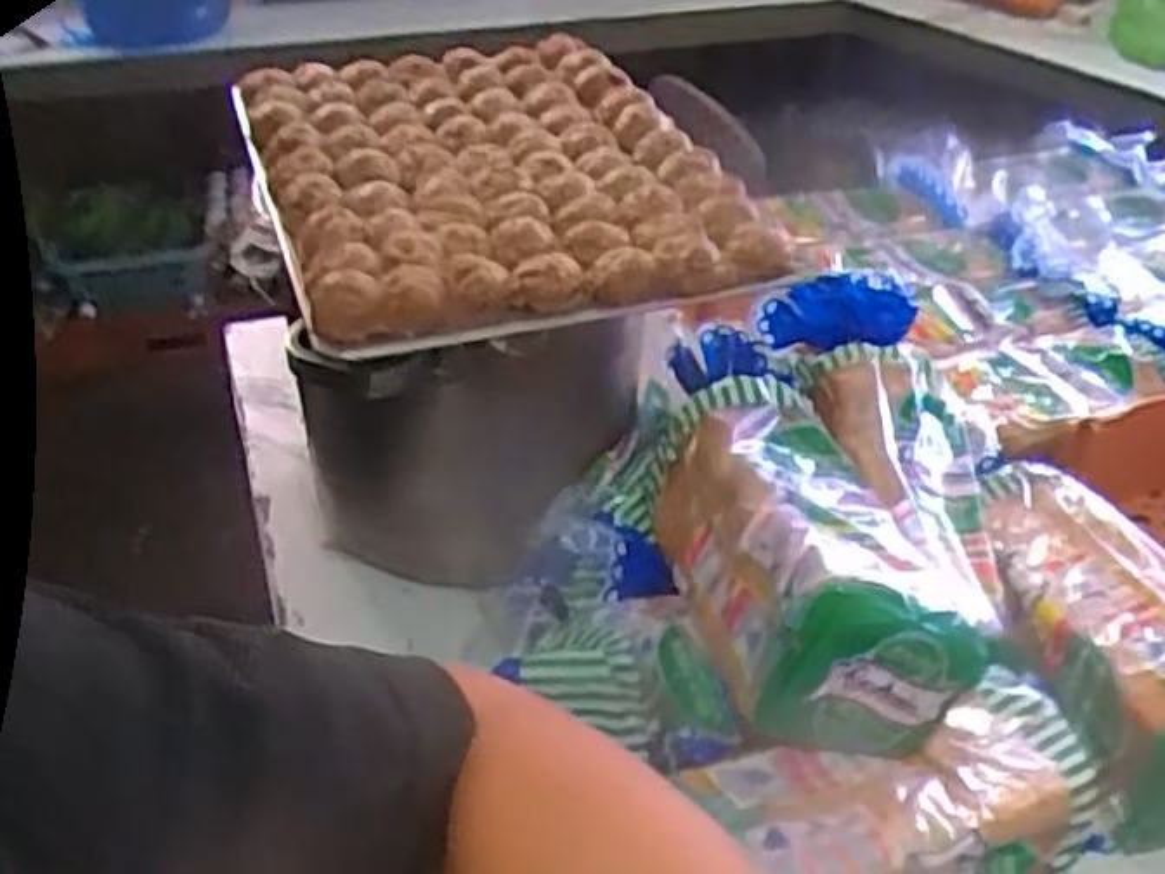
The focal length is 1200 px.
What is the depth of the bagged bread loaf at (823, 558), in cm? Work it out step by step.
Endpoints: (740, 407), (905, 751)
Physical size: about 24.9 cm
Apparent size = sqrt((905 - 740)^2 + (751 - 407)^2) = 382 px
Distance from the camera = focal length * physical size / apparent size = 1200 * 24.9 / 382 = 78.2 cm
